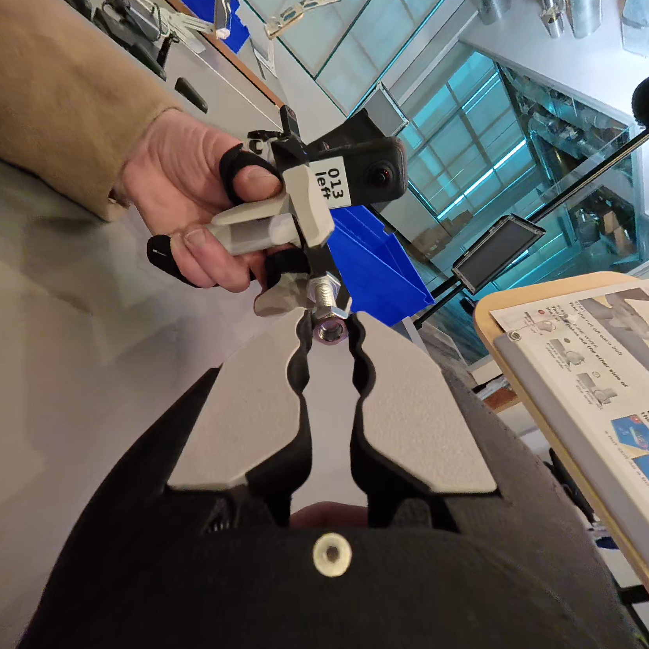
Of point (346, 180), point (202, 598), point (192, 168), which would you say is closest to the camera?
point (202, 598)

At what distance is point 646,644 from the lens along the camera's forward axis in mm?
2744

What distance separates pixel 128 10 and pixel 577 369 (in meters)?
1.262

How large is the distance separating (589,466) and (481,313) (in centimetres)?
17.4

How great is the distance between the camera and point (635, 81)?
258.3 cm

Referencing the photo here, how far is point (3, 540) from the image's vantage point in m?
0.129

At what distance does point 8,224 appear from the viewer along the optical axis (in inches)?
8.39

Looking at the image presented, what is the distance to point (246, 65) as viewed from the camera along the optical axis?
1572mm

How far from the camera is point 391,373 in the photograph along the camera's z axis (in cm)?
9.2

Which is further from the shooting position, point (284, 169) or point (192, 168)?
point (192, 168)

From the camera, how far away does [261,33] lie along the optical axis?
3817 mm

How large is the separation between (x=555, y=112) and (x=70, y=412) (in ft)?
19.134

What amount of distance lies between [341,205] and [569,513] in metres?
0.257

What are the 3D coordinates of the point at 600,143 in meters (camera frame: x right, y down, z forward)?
(3.406, -2.212, 3.858)

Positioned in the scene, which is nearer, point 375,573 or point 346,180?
point 375,573

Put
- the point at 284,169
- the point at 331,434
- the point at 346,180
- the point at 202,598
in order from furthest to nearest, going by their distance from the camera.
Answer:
1. the point at 331,434
2. the point at 346,180
3. the point at 284,169
4. the point at 202,598

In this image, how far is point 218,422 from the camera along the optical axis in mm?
77

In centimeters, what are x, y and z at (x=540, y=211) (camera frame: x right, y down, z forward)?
(116.0, -60.4, 167.9)

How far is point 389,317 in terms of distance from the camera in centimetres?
55.6

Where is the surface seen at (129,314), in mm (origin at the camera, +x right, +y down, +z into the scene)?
(-141, -7, 234)

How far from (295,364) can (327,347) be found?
0.306m

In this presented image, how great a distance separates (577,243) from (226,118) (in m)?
5.646

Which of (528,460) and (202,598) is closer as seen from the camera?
(202,598)
